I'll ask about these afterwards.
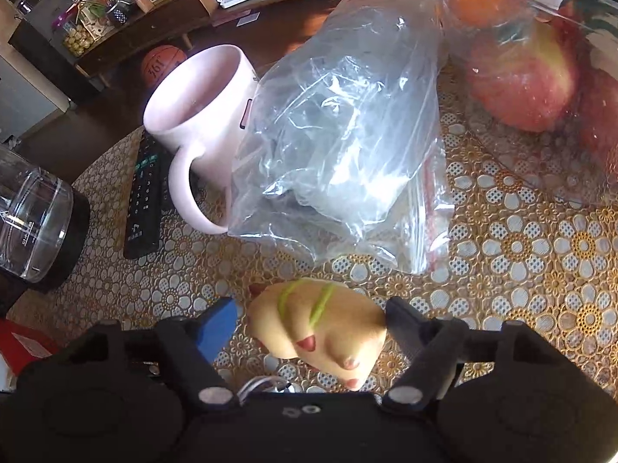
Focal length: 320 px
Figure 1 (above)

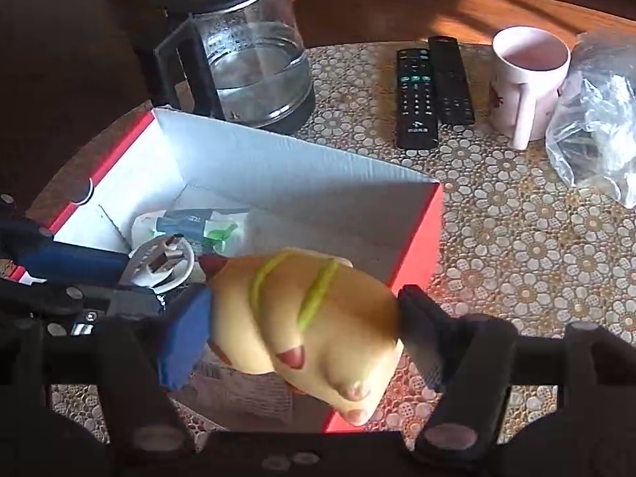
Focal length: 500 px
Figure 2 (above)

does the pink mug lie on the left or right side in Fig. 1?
left

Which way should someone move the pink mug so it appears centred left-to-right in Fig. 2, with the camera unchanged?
left

